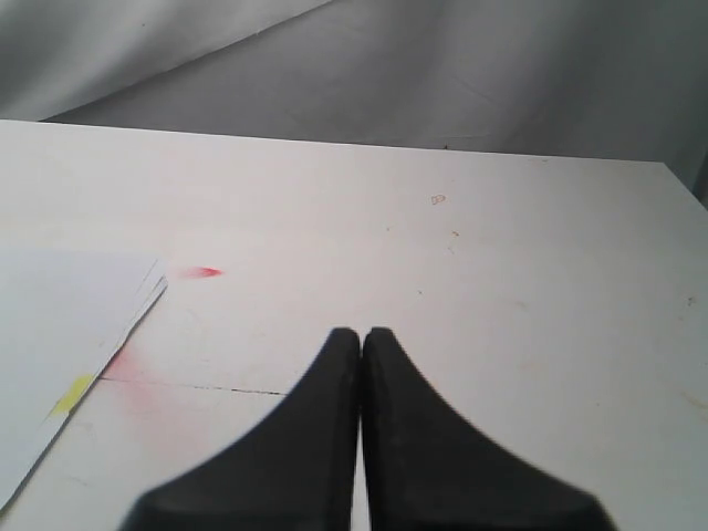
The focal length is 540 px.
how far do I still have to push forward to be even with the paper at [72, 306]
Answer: 25.6cm
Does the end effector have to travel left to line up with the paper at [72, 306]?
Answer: yes
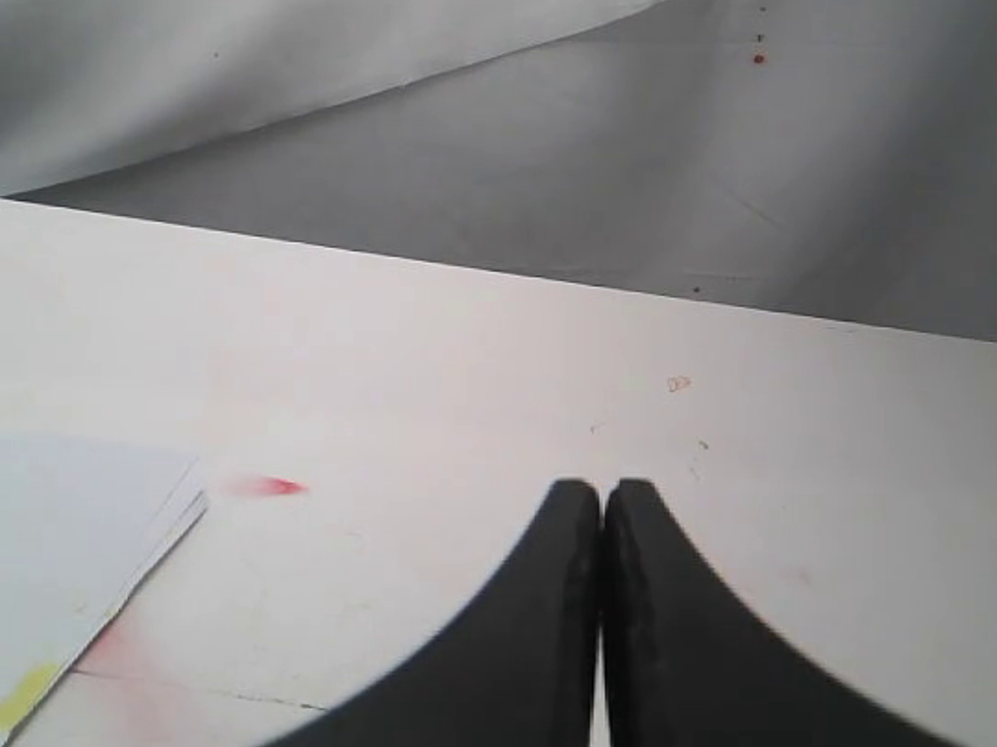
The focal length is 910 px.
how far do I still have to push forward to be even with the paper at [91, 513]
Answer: 24.7cm
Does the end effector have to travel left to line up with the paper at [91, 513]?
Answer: yes
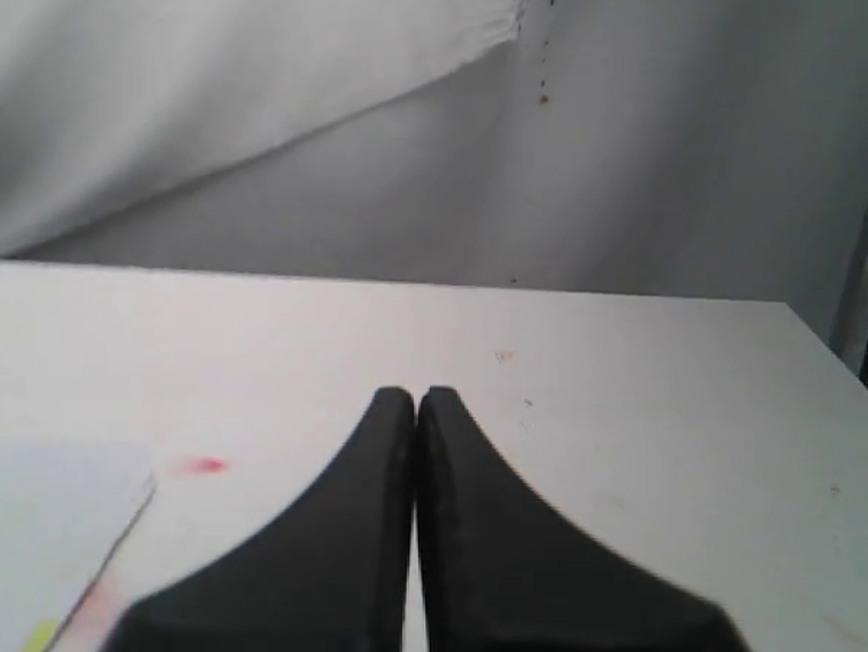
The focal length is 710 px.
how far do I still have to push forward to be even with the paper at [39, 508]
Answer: 23.5cm
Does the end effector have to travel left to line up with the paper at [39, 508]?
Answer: yes
